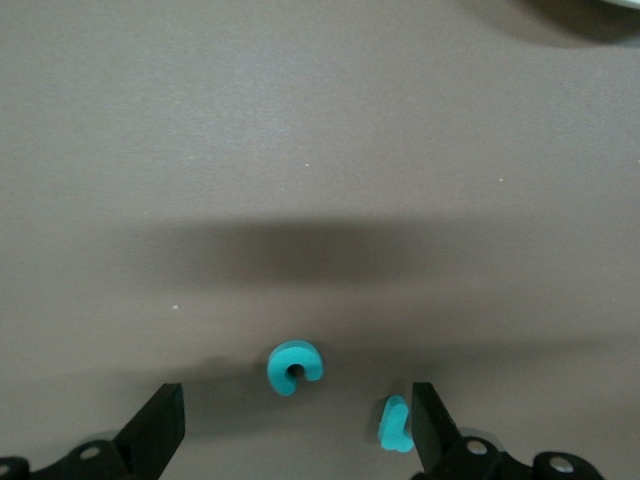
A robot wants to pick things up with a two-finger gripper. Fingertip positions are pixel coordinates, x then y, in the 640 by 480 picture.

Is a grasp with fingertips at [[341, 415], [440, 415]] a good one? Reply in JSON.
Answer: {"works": true}

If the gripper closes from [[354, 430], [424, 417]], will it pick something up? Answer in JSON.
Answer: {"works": true}

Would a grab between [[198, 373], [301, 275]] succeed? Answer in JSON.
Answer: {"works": false, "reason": "misses"}

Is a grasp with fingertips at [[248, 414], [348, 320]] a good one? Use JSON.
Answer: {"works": true}

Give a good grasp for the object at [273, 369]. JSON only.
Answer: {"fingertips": [[246, 369], [345, 357]]}

